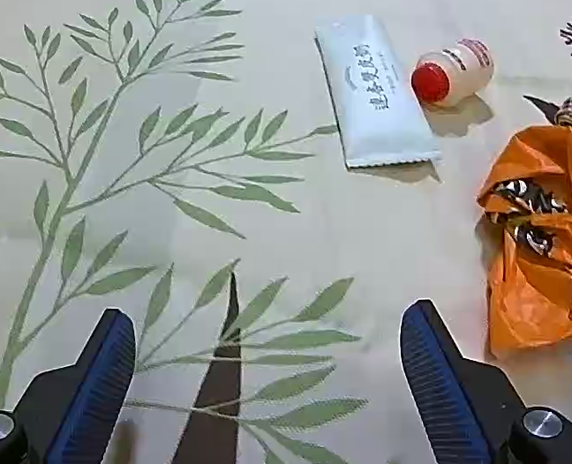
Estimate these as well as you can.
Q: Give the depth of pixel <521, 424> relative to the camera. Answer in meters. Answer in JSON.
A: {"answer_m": 0.079}
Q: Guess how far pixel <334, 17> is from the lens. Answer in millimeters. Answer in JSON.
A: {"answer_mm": 270}
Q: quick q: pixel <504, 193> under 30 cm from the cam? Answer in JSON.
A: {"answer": true}
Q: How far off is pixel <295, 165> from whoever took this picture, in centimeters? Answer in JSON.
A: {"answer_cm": 19.6}
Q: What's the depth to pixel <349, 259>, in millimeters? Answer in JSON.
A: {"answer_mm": 172}
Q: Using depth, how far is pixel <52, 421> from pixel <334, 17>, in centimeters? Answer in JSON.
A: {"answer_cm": 24.7}
